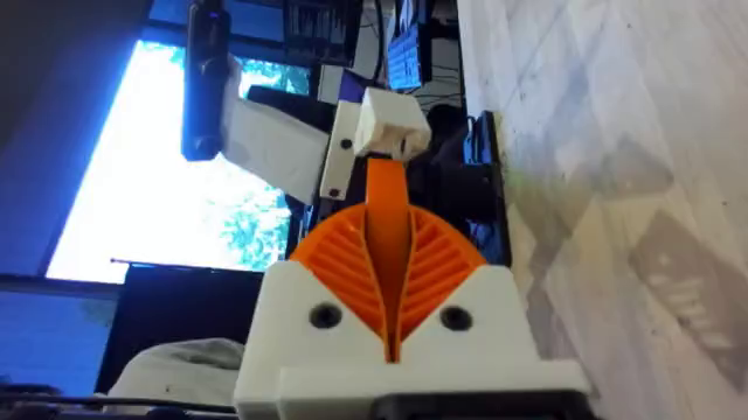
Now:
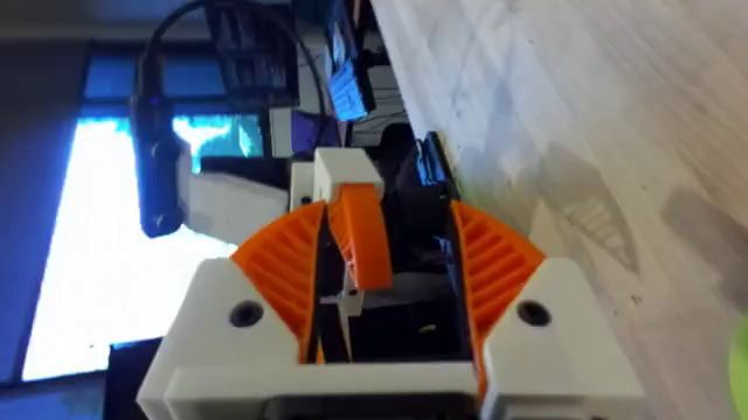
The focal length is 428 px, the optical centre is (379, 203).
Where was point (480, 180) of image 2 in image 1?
[531, 168]
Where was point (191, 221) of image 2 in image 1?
[229, 150]
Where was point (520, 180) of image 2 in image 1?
[576, 174]
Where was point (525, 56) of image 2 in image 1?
[615, 40]
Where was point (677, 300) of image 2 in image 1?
[734, 332]
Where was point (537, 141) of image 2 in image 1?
[605, 135]
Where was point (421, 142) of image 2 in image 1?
[473, 121]
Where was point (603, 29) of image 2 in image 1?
[720, 18]
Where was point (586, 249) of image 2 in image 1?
[636, 259]
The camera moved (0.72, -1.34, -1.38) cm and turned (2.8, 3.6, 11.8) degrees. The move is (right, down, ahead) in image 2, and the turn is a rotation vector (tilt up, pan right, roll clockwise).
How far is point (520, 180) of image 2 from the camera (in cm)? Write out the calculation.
Match in image 1: (576, 174)
Lens distortion: small
With the camera's turn undone = (576, 174) rotated by (-2.8, -3.6, -11.8) degrees = (536, 160)
Disparity in y = 160 - 180 = -20 px
Pixels from centre = 160 - 203 = -43 px
Depth = (focal length × move down - pixels from centre × move ahead) / disparity = (428 × (-1.34) - (-43) × (-1.38)) / (-20) = (-573.52 - 59.34) / (-20) = -632.86 / (-20) = 31.6 cm
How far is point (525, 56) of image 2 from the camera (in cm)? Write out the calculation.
Match in image 1: (615, 40)
Lens distortion: small
With the camera's turn undone = (615, 40) rotated by (-2.8, -3.6, -11.8) degrees = (543, 28)
Disparity in y = 28 - 56 = -28 px
Pixels from centre = 28 - 203 = -175 px
Depth = (focal length × move down - pixels from centre × move ahead) / disparity = (428 × (-1.34) - (-175) × (-1.38)) / (-28) = (-573.52 - 241.5) / (-28) = -815.02 / (-28) = 29.1 cm
